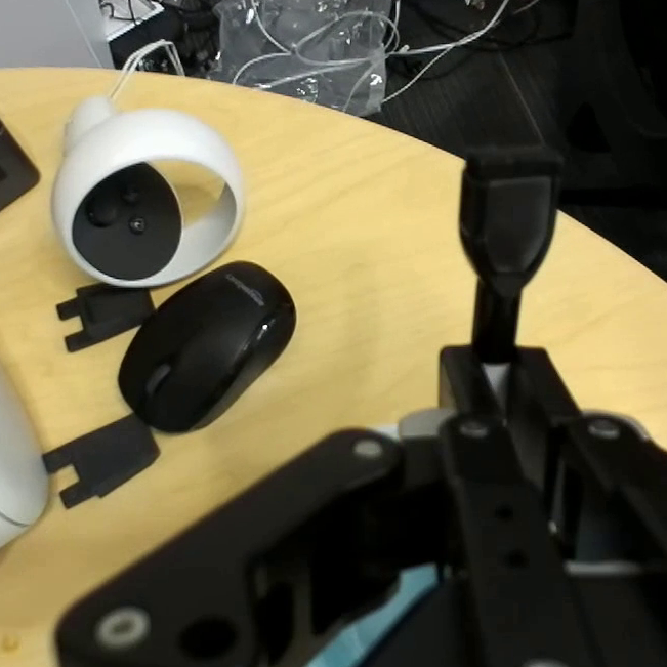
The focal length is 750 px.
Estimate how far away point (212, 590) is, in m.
0.089
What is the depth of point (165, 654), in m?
0.081
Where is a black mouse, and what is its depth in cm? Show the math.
Pixel: (210, 339)
Edges: (136, 414), (274, 276)
Size in the image = sqrt((274 - 136)^2 + (414 - 276)^2) = 195 px
Actual size ≈ 9.3 cm
Distance from the camera = focal length * actual size / size in the image = 750 * 9.3 / 195 = 35.8 cm
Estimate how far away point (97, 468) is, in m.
0.351
